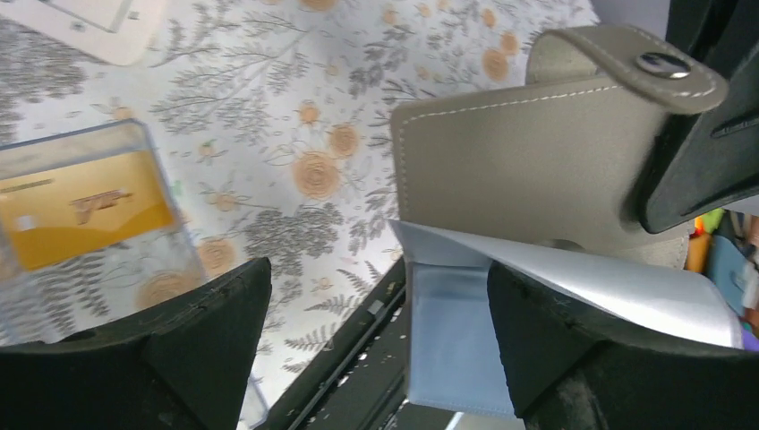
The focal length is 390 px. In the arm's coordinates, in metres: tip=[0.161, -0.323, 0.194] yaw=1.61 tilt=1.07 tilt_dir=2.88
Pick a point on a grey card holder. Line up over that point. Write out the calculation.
Grey card holder: pixel (523, 159)
Spot straight below the gripper: (270, 267)
Error right in the picture ≈ 0.021 m
Error up in the picture ≈ 0.032 m
Picture right, in the arm's axes = (cos(yaw), sin(yaw)) = (cos(1.61), sin(1.61)) = (-0.039, 0.999)
Picture up, in the arm's axes = (-sin(yaw), cos(yaw)) = (-0.999, -0.039)
Move = error right × picture right + error up × picture up = 0.021 × (-0.039, 0.999) + 0.032 × (-0.999, -0.039) = (-0.033, 0.020) m
New position = tip + move = (0.161, -0.323) + (-0.033, 0.020) = (0.128, -0.303) m
Distance to move = √((-0.033)² + 0.020²) = 0.039 m
Lined up to begin with (within 0.02 m)? 0.039 ≥ 0.02, so no
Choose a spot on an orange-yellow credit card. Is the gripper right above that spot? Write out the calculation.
Orange-yellow credit card: pixel (80, 206)
Spot straight below the gripper: (270, 267)
Error right in the picture ≈ -0.125 m
Error up in the picture ≈ 0.038 m
Picture right, in the arm's axes = (cos(yaw), sin(yaw)) = (cos(1.61), sin(1.61)) = (-0.039, 0.999)
Picture up, in the arm's axes = (-sin(yaw), cos(yaw)) = (-0.999, -0.039)
Move = error right × picture right + error up × picture up = -0.125 × (-0.039, 0.999) + 0.038 × (-0.999, -0.039) = (-0.033, -0.126) m
New position = tip + move = (0.161, -0.323) + (-0.033, -0.126) = (0.128, -0.449) m
Distance to move = √((-0.033)² + (-0.126)²) = 0.130 m
Lined up (within 0.02 m)? 0.130 ≥ 0.02, so no
